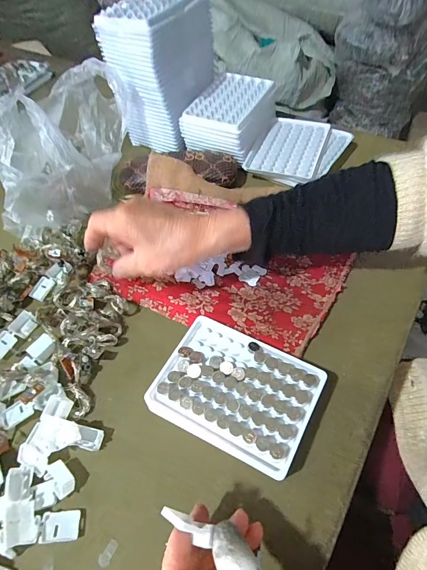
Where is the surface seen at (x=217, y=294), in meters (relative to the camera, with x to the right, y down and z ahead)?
(0.005, 0.012, 0.355)

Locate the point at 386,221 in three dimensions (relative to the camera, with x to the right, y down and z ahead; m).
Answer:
(0.151, -0.053, 0.287)

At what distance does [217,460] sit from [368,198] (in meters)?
0.258

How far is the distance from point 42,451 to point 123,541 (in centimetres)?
9.8

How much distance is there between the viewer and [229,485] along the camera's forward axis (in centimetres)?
25.5

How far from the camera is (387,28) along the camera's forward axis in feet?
4.188

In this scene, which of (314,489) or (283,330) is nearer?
(314,489)

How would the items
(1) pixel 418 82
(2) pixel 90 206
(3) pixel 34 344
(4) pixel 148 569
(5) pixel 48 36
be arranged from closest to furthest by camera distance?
(4) pixel 148 569 → (3) pixel 34 344 → (2) pixel 90 206 → (1) pixel 418 82 → (5) pixel 48 36

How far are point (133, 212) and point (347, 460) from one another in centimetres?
27.7

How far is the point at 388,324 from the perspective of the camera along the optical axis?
1.092 ft

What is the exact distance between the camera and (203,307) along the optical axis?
0.347 meters

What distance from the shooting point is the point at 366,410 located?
0.917 ft

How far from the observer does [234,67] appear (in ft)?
4.725

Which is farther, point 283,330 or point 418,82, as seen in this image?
point 418,82

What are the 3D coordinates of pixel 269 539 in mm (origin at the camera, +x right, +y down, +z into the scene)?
(43, 193, 232)

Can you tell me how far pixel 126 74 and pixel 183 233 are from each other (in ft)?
0.990

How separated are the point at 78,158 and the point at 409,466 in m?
0.460

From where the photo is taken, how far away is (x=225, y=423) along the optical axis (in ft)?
0.838

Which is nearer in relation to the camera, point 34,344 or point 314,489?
point 314,489

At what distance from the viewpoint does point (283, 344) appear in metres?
0.315

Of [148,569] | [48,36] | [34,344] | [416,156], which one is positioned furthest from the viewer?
[48,36]

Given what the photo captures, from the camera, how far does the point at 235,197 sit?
426 millimetres

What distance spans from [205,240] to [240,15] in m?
1.826
